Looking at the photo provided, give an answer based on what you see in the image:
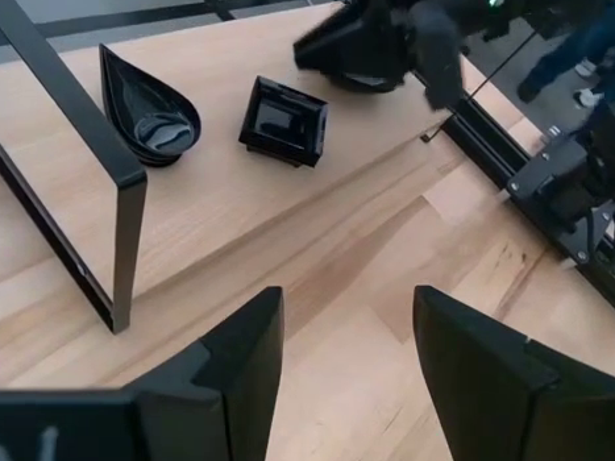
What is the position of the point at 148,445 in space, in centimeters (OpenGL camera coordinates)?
(-1.4, -1.9, -3.7)

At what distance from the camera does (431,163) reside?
495mm

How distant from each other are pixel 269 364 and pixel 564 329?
0.456 m

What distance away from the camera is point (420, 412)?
332 millimetres

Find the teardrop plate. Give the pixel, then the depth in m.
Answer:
(149, 104), 0.300 m

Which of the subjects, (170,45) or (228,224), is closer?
(228,224)

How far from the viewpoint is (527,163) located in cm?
52.7

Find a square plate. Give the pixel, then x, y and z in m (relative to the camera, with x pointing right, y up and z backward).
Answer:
(285, 120), at (-0.018, 0.089, -0.347)

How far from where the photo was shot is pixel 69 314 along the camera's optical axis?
27.5cm

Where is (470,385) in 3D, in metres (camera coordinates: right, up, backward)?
(0.029, -0.028, -0.076)

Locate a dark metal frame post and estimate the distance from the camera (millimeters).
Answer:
[127, 244], 174 millimeters

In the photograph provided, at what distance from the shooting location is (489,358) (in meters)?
0.069

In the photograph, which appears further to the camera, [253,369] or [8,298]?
[8,298]

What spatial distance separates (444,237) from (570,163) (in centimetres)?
22.9

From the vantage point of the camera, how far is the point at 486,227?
0.476 metres

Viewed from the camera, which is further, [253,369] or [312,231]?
[312,231]

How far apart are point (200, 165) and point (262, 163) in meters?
0.049

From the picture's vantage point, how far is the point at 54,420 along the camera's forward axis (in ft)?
0.115

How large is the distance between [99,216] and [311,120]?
0.182 m

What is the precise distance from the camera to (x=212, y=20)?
180.6 cm
